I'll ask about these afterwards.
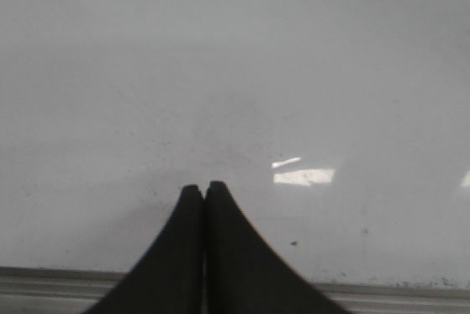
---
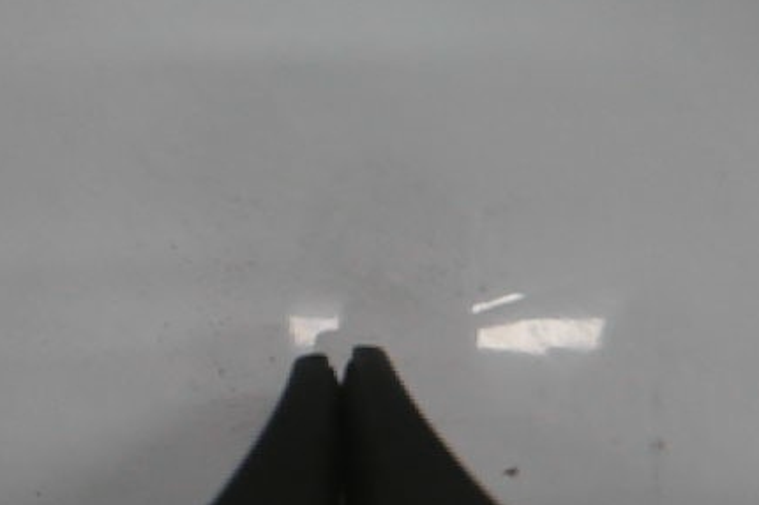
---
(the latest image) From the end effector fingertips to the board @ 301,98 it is 5.5 centimeters.
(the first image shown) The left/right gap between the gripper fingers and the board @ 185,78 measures 0.7 centimeters left.
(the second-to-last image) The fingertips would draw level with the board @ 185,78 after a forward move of 4.0 centimeters.
